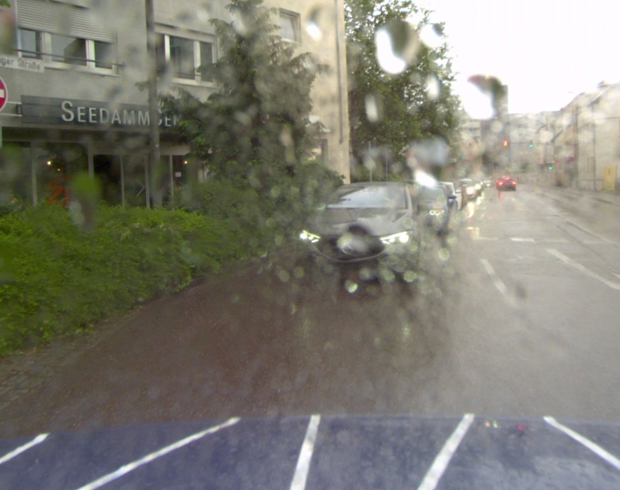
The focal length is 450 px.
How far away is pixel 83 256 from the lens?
18.0ft

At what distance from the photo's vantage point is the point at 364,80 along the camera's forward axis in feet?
82.3

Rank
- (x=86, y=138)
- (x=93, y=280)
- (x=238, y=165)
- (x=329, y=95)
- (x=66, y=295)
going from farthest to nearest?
(x=329, y=95) > (x=86, y=138) > (x=238, y=165) > (x=93, y=280) > (x=66, y=295)

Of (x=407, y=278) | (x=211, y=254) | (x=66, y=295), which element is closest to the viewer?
(x=66, y=295)

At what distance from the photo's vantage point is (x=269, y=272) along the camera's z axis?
27.7 ft

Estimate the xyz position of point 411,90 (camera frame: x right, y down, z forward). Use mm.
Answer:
(7632, -11528, 32542)

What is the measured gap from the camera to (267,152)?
9727 millimetres

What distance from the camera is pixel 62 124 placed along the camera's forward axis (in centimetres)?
1008

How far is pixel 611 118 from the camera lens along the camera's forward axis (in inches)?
1429

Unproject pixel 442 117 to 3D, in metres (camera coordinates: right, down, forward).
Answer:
(9.53, -9.14, 31.47)

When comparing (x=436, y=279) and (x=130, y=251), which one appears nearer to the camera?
(x=130, y=251)

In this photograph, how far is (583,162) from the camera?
44.5 m

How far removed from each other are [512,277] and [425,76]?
25025 mm

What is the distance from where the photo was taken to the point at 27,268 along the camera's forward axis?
4.99 m

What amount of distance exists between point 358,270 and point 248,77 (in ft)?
17.0

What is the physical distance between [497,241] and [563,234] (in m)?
2.89

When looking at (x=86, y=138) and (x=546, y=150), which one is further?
(x=546, y=150)

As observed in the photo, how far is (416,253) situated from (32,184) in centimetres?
1097

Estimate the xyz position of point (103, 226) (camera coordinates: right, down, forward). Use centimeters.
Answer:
(-285, -28, 637)

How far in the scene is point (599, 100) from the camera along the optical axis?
1423 inches

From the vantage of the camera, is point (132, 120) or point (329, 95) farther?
point (329, 95)

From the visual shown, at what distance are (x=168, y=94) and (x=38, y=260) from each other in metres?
6.15

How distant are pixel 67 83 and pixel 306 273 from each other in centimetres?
774
